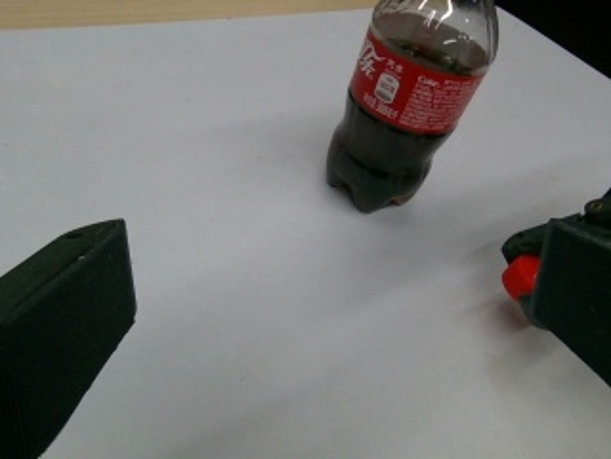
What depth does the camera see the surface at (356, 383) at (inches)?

7.4 in.

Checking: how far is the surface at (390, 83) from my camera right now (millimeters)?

198 mm.

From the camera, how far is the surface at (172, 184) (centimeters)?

23.8 cm.

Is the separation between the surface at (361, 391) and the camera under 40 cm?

Yes.

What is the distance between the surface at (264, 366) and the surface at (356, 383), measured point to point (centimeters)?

4.2 cm.

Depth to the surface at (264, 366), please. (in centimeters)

18.3 cm.

